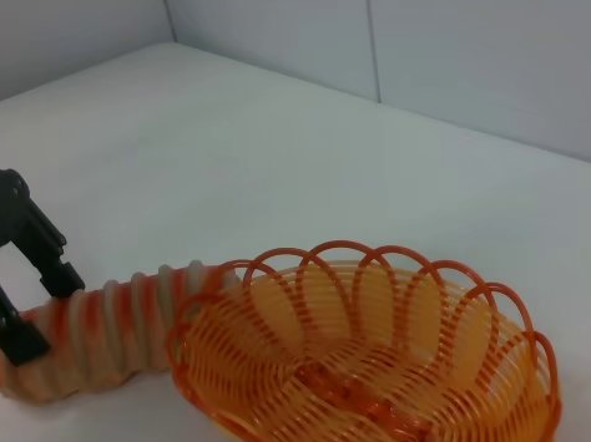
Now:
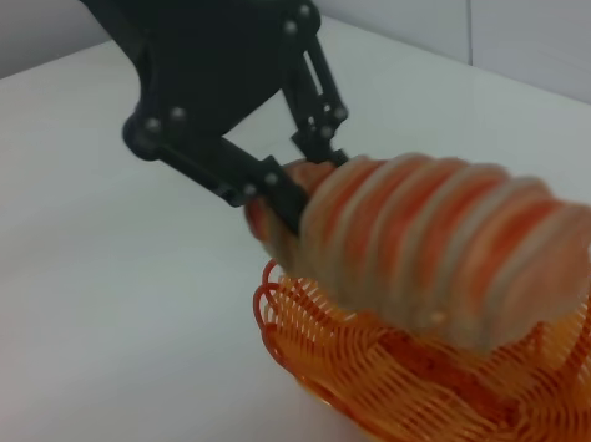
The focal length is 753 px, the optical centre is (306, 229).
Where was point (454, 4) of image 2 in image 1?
[360, 45]
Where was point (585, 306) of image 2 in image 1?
[489, 325]
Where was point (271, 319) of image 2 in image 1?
[183, 359]
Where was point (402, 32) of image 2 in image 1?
[313, 74]
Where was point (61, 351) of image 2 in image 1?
out of view
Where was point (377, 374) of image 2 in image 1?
[293, 407]
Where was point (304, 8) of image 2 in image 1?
moved
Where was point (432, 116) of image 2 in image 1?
[344, 152]
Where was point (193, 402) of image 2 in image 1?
out of view
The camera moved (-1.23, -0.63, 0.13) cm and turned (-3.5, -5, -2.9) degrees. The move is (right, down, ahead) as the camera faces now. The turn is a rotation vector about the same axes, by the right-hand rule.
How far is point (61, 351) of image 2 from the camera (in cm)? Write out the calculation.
In image 1: out of view, so can't triangulate
Depth by eye ≈ 43.8 cm
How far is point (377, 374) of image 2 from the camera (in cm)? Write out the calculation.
In image 1: (293, 407)
Lens distortion: small
With the camera's turn undone = (293, 407) rotated by (3.5, 5, 2.9) degrees = (351, 360)
Shift in x = 351 − 377 = -26 px
Pixels from centre = 351 − 306 = 45 px
Depth = (focal length × move right − pixels from centre × move ahead) / shift = (753 × (-1.23) − 45 × 0.13) / (-26) = (-926.19 − 5.85) / (-26) = -932.04 / (-26) = 35.8 cm
